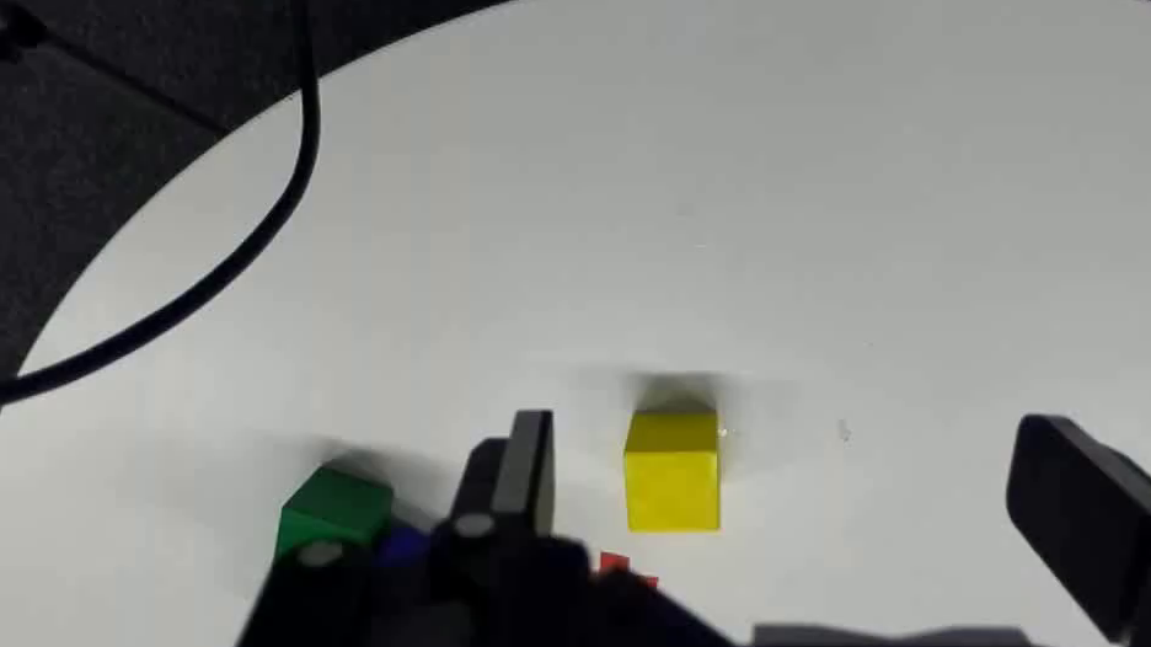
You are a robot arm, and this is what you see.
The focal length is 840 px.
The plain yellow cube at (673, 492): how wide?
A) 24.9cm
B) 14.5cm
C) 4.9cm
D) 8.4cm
C) 4.9cm
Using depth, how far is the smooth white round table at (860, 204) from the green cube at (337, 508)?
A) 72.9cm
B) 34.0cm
B) 34.0cm
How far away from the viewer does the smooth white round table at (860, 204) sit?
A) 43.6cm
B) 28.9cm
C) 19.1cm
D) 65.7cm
A) 43.6cm
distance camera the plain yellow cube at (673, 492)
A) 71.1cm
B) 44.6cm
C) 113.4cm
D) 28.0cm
B) 44.6cm
